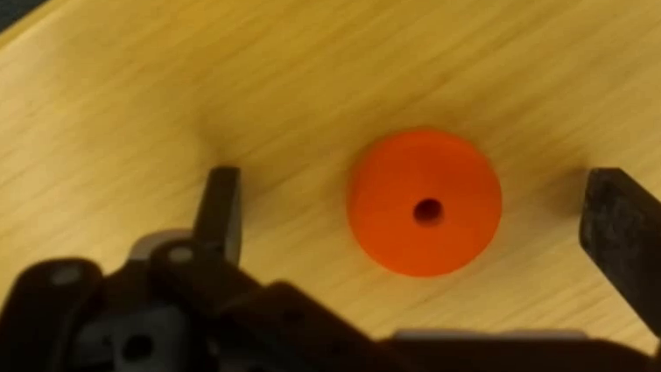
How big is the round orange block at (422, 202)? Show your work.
Actual span ~ 3.7 cm
Opposite edges: (348, 202), (501, 202)
Apparent span = 501 - 348 = 153 px
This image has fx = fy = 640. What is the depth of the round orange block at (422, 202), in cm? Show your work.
Depth = focal length * actual span / apparent span = 640 * 3.7 / 153 = 15.5 cm
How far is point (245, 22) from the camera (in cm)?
15.0
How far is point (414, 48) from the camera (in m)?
0.153
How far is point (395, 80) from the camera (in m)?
0.155
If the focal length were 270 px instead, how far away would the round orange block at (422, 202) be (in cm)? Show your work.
Depth = focal length * actual span / apparent span = 270 * 3.7 / 153 = 6.5 cm
